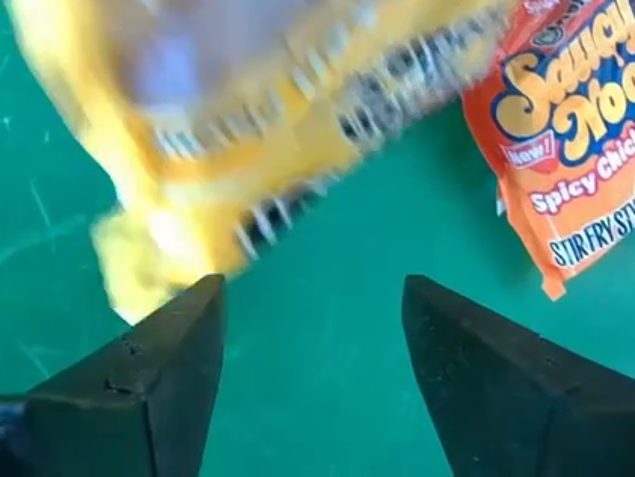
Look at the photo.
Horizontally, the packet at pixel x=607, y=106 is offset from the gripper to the right.
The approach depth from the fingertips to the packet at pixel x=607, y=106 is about 8.7 cm.
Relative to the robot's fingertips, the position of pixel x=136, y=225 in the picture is higher.
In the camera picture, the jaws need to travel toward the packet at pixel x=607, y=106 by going up.
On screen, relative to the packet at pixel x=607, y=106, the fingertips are lower.
